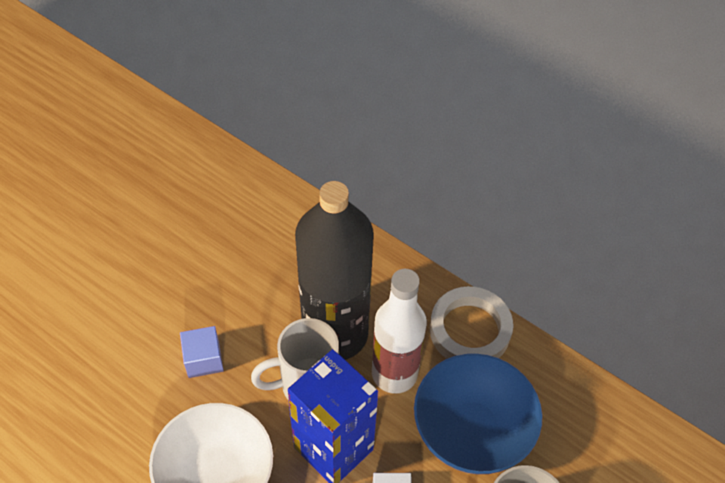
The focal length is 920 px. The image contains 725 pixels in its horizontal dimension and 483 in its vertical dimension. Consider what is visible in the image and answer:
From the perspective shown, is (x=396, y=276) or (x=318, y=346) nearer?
(x=396, y=276)

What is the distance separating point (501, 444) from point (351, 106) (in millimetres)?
1642

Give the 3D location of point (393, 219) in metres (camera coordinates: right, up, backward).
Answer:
(0.082, 0.057, -2.417)

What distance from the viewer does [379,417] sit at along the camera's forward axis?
1.15 meters

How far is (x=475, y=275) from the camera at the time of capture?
7.640 feet

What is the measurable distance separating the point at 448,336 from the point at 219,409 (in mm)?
306

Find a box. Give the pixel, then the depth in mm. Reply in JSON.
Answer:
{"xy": [333, 416], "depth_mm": 963}

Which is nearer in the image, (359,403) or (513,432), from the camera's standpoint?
(359,403)

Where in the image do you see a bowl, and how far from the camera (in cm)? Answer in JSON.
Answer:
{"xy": [477, 413], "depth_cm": 115.5}

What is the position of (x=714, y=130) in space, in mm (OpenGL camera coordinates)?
(998, 314, -2607)

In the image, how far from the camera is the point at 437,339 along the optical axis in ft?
3.90

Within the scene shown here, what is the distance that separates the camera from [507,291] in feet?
7.56

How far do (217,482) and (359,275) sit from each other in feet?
1.01

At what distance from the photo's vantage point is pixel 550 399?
117.2cm

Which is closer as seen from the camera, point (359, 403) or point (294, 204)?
point (359, 403)

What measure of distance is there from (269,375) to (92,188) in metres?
0.40

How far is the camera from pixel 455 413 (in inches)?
45.43

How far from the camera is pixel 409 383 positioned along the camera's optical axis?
1.16m

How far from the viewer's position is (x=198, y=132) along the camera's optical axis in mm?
1401
